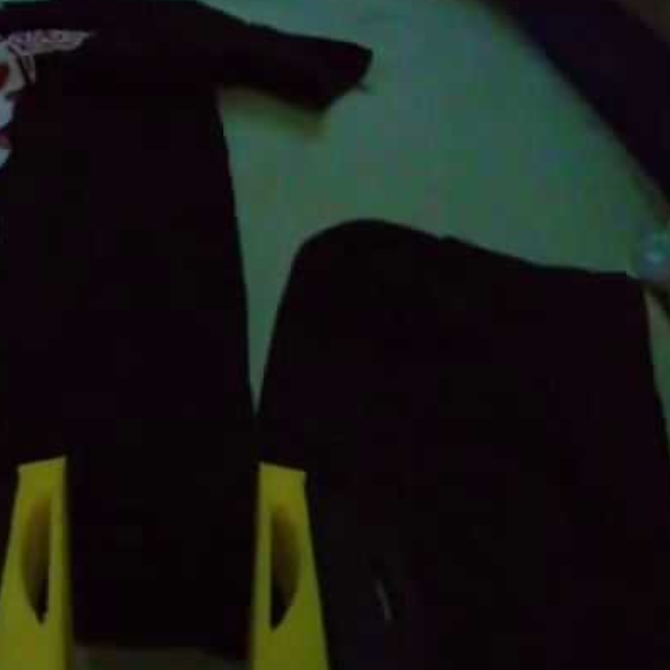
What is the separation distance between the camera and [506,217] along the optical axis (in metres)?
0.542

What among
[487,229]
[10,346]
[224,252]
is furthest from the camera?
[487,229]

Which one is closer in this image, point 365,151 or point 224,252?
point 224,252

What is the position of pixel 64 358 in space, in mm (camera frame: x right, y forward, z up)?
(-181, 287, -8)

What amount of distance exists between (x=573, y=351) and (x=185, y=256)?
13.58 inches

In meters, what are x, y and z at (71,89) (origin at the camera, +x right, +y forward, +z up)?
(-0.263, 0.459, 0.298)

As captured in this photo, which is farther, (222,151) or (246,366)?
(222,151)

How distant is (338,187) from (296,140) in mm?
79

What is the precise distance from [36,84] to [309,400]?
48.1 cm

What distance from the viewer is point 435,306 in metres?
0.396

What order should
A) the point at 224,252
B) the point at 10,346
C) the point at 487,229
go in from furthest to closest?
the point at 487,229, the point at 224,252, the point at 10,346

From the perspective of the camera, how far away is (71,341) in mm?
295

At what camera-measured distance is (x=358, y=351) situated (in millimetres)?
358

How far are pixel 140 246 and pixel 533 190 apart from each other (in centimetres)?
49.5

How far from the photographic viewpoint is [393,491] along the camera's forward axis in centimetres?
31.2

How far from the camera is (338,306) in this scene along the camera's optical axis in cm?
37.3

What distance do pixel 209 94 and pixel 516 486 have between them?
0.491 meters

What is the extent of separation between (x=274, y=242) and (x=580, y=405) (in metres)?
0.290

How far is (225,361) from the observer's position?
324 mm

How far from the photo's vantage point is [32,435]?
9.90 inches

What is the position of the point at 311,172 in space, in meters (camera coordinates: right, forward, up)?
(-0.016, 0.469, 0.159)

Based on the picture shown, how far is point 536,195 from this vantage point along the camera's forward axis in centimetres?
60.6
